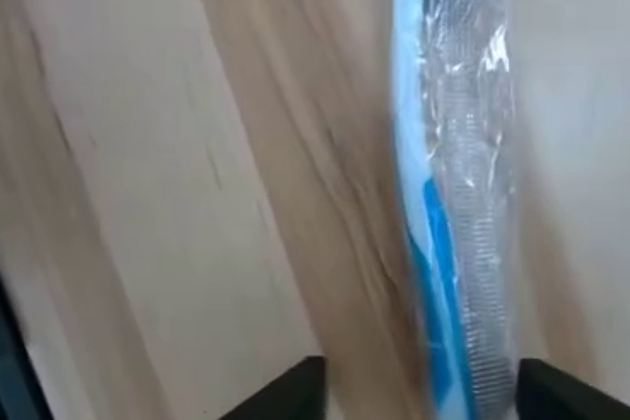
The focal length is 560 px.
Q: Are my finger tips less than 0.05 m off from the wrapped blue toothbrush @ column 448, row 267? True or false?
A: True
